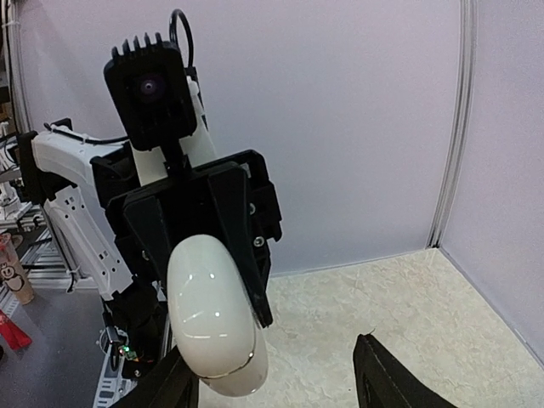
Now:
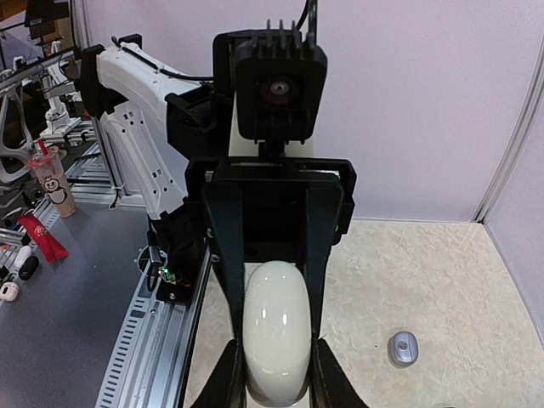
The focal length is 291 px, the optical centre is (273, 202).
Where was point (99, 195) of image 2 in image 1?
[56, 279]
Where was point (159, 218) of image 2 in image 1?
[112, 298]
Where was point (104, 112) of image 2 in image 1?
[47, 199]
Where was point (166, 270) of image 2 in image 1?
[127, 349]
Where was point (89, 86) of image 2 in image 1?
[29, 174]
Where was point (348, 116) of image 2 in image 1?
[281, 174]
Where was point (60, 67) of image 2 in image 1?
[7, 151]
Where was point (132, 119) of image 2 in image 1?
[73, 204]
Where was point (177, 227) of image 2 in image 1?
[130, 305]
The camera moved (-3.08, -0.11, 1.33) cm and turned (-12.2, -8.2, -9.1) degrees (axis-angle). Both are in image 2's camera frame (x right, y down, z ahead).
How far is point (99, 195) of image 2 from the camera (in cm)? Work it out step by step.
Same point in image 1: (56, 279)
Lens distortion: too large to triangulate
Depth ≈ 72.3 cm
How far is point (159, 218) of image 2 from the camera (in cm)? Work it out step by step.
Same point in image 1: (112, 298)
Lens distortion: too large to triangulate
Depth ≈ 43.6 cm
